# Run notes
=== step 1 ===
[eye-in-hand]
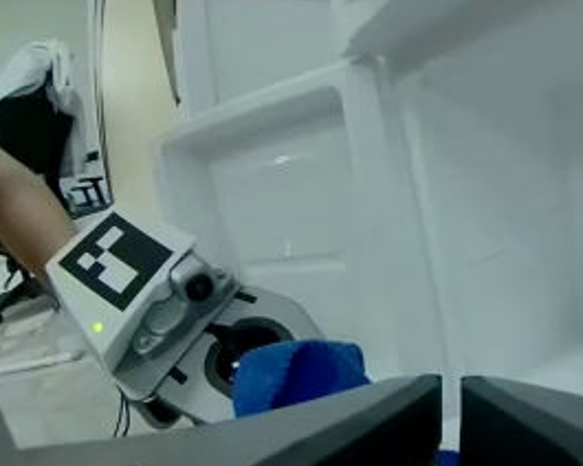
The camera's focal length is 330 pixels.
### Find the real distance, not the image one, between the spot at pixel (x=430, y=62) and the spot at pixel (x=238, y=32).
60.0 centimeters

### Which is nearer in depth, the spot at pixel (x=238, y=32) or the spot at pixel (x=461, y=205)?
the spot at pixel (x=461, y=205)

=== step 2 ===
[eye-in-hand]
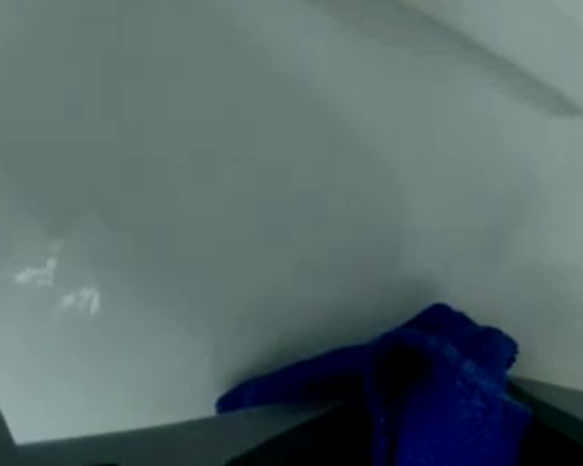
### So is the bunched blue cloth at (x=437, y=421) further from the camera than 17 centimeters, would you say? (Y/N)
N

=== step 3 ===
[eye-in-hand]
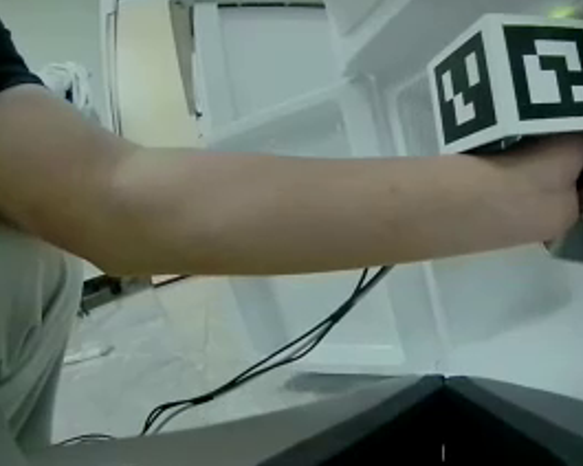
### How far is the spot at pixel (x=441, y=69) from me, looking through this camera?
16.9 centimeters

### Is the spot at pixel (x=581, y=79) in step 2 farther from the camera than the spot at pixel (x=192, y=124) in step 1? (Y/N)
N

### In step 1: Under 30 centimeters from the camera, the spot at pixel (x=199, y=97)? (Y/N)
N

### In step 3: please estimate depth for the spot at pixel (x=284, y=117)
38.8 centimeters

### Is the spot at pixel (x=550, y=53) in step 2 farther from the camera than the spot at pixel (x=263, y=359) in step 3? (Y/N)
N

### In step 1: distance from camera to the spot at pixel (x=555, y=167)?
24.2 centimeters

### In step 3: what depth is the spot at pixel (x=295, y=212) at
16.2 centimeters

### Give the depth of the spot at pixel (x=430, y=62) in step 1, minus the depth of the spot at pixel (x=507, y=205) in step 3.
6.1 centimeters

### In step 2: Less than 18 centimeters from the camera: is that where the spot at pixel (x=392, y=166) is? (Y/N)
Y

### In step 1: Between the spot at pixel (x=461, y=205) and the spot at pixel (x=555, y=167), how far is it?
11.8 centimeters

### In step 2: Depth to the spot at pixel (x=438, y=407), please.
7.6 centimeters

